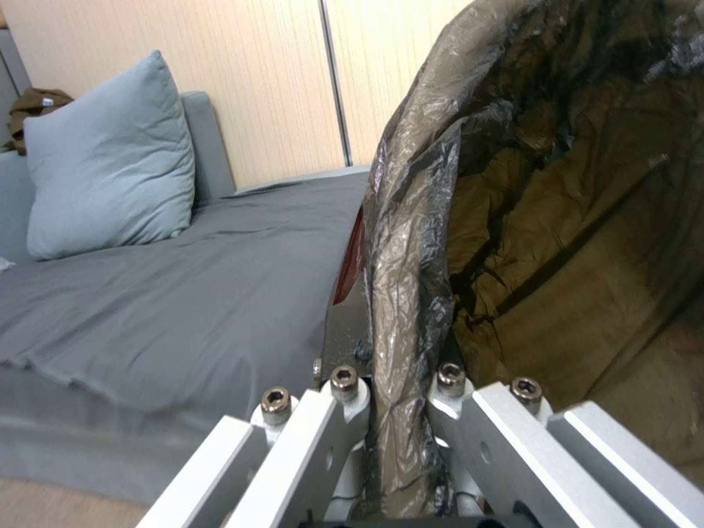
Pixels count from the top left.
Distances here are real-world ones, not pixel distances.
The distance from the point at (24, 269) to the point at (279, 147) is 860 millimeters.
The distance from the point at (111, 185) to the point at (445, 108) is 1247 millimeters.
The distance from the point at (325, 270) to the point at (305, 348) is 151 millimeters.
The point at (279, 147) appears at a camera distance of 1280 millimeters.
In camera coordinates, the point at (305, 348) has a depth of 535 millimeters.
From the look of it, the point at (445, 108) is 103 millimeters from the camera.
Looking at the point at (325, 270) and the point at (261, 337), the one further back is the point at (325, 270).
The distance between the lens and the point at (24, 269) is 1132 millimeters.
